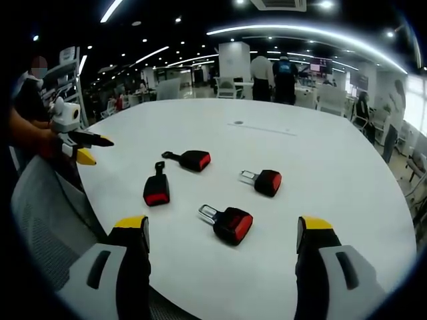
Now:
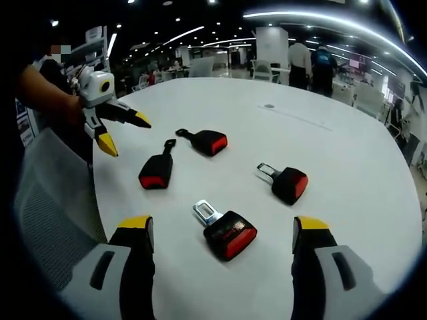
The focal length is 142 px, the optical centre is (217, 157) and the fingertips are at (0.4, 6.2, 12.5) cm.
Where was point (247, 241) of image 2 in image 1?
[248, 226]
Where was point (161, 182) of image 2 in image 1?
[165, 197]
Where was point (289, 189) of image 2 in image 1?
[268, 185]
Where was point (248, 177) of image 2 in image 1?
[234, 182]
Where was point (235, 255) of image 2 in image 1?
[242, 238]
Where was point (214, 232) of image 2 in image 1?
[221, 224]
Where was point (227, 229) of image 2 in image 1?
[231, 219]
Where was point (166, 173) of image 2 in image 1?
[165, 189]
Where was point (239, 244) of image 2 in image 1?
[242, 229]
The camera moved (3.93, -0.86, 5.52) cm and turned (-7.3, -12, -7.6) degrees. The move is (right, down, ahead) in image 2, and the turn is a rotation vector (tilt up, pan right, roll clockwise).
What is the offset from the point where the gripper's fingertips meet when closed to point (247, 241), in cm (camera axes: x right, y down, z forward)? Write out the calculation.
Same point in image 1: (248, 226)
Lens distortion: too large to triangulate
Depth ~ 13.7 cm
Right of the camera ~ 3.4 cm
Down from the camera ~ 9.4 cm
From the fingertips = (right, down, depth) - fingertips = (3.4, 9.4, 13.7) - (0.4, 6.2, 12.5) = (3.0, 3.2, 1.2) cm
Is that point where the fingertips would close? no
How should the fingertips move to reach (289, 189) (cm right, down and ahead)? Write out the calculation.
Same point in image 1: (268, 185)
Lens distortion: large, but it has little effect on this depth
With the camera's turn undone = (268, 185) rotated by (7.3, 12, 7.6) degrees = (300, 177)
Shift in y = 177 - 189 = -12 px
Pixels from centre = 177 - 157 = 20 px
Depth = (focal length * move down - pixels from centre * move ahead) / shift = (142 * (-0.86) - 20 * 5.52) / (-12) = (-122.12 - 110.4) / (-12) = -232.52 / (-12) = 19.4 cm
Right of the camera ~ 11.1 cm
Down from the camera ~ 4.8 cm
From the fingertips = (right, down, depth) - fingertips = (11.1, 4.8, 19.4) - (0.4, 6.2, 12.5) = (10.7, -1.4, 6.9) cm
Is that point where the fingertips would close? no
